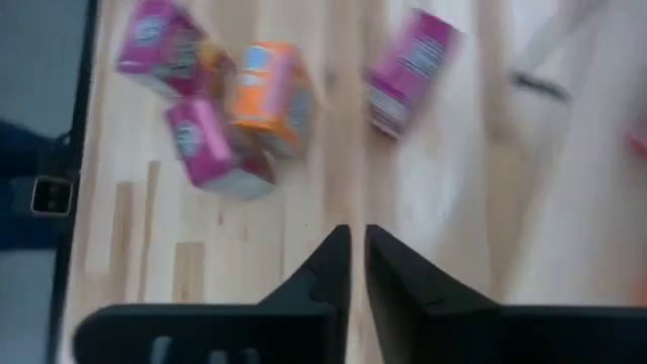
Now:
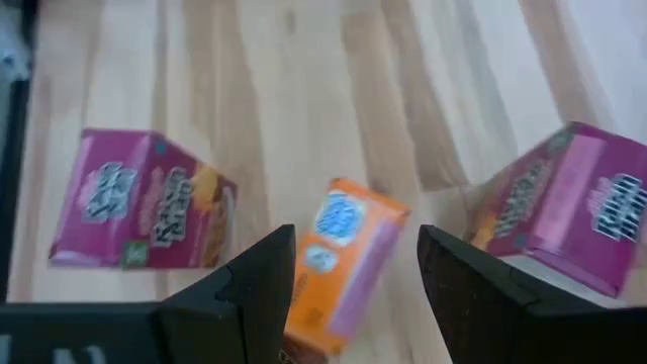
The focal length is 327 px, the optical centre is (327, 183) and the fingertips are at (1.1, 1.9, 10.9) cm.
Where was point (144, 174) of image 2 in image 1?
[167, 25]
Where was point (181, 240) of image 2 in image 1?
[192, 78]
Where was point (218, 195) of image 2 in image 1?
[219, 64]
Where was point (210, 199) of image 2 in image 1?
[213, 64]
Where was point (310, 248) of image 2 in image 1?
[243, 74]
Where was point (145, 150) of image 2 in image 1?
[167, 12]
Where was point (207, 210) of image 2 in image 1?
[211, 70]
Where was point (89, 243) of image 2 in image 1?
[138, 57]
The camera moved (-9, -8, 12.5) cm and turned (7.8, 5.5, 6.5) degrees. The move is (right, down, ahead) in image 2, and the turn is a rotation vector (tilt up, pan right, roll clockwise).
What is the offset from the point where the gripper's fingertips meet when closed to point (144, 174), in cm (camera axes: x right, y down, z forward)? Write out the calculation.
Match in image 1: (167, 25)
Lens distortion: small
Without the rotation = (167, 25) rotated by (-7.8, -5.5, -6.5) degrees = (121, 90)
Parallax in y = 90 - 174 = -84 px
Pixels from centre = 90 - 183 = -93 px
Depth = (focal length · move down - pixels from centre · move ahead) / parallax = (327 · (-8) - (-93) · 12.5) / (-84) = (-2616 - (-1162.5)) / (-84) = -1453.5 / (-84) = 17.3 cm
Right of the camera = (x - centre x) · depth / focal length = (144 - 327) · 17.3 / 327 = -9.7 cm
Down from the camera = (y - centre y) · depth / focal length = (174 - 183) · 17.3 / 327 = -0.5 cm
Offset = (right, down, depth) - fingertips = (-9.7, -0.5, 17.3) - (1.1, 1.9, 10.9) = (-10.8, -2.4, 6.4) cm
Between the fingers? no
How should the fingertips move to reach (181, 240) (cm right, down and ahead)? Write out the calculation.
Match in image 1: (192, 78)
Lens distortion: small
Without the rotation = (192, 78) rotated by (-7.8, -5.5, -6.5) degrees = (150, 139)
Parallax in y = 139 - 240 = -101 px
Pixels from centre = 139 - 183 = -44 px
Depth = (focal length · move down - pixels from centre · move ahead) / parallax = (327 · (-8) - (-44) · 12.5) / (-101) = (-2616 - (-550)) / (-101) = -2066 / (-101) = 20.5 cm
Right of the camera = (x - centre x) · depth / focal length = (181 - 327) · 20.5 / 327 = -9.2 cm
Down from the camera = (y - centre y) · depth / focal length = (240 - 183) · 20.5 / 327 = 3.6 cm
Offset = (right, down, depth) - fingertips = (-9.2, 3.6, 20.5) - (1.1, 1.9, 10.9) = (-10.3, 1.7, 9.6) cm
Between the fingers? no
